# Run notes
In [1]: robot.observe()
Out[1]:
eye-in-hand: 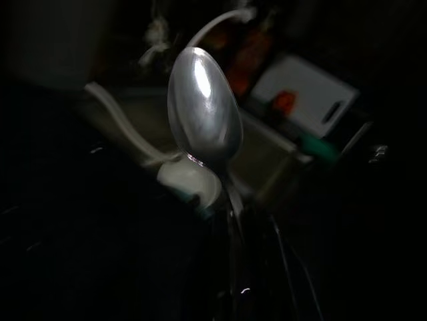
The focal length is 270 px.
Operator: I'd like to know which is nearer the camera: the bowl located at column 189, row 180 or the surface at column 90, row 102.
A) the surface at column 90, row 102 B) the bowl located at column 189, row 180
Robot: A
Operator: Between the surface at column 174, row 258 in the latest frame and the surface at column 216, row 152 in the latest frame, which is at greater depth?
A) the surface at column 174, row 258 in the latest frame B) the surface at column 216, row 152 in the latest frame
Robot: A
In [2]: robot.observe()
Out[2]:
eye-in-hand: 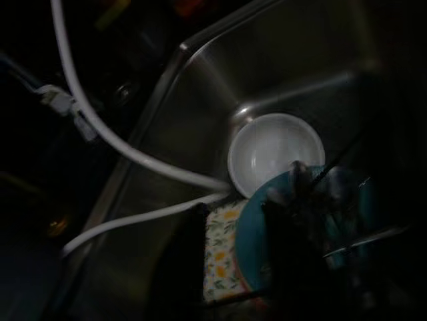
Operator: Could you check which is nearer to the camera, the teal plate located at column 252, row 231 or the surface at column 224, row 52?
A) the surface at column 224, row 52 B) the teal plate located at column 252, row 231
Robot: B
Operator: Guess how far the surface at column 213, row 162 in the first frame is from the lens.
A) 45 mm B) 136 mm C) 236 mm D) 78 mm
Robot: B
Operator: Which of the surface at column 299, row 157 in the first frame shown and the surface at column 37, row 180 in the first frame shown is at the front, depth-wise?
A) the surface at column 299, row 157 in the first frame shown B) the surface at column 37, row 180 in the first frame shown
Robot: B
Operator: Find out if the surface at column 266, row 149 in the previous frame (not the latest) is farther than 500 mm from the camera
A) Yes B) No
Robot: A
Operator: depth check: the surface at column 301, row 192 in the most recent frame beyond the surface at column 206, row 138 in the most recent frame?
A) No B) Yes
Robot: A
